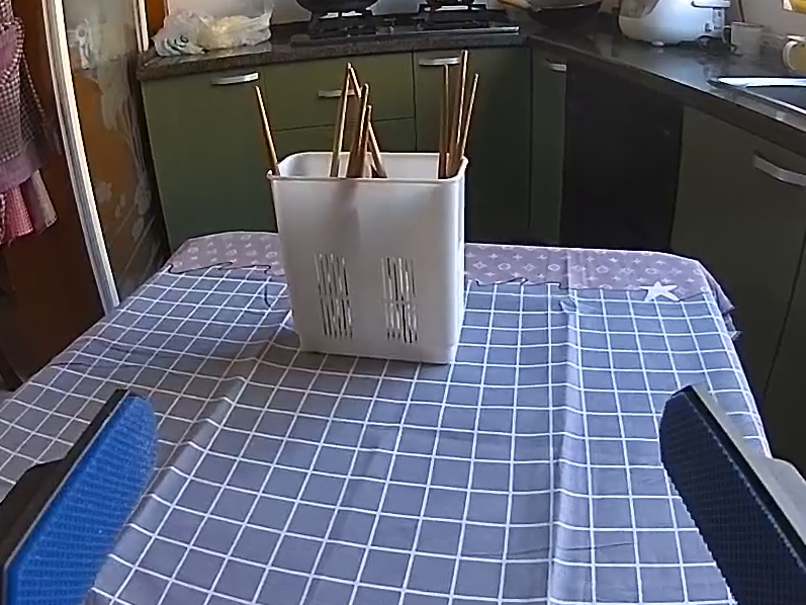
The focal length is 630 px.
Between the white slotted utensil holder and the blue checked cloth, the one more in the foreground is the blue checked cloth.
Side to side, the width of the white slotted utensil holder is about 14 centimeters.
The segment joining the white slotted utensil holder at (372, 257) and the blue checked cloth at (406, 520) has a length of 19 centimeters.
